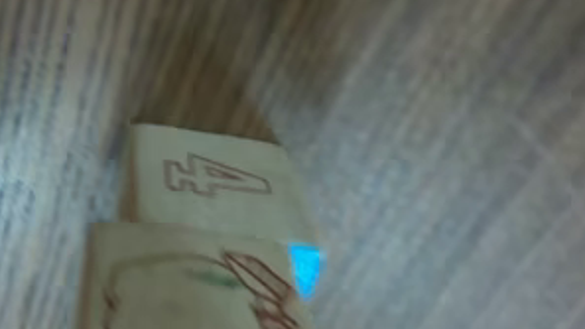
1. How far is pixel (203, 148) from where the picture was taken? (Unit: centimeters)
11.2 cm
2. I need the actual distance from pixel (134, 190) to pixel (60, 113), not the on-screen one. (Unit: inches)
1.0 in
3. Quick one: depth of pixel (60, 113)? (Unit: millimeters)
109 mm
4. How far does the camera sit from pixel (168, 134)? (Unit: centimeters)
11.2 cm
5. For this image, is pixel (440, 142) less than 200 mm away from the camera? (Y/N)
Y
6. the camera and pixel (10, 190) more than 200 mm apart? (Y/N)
N
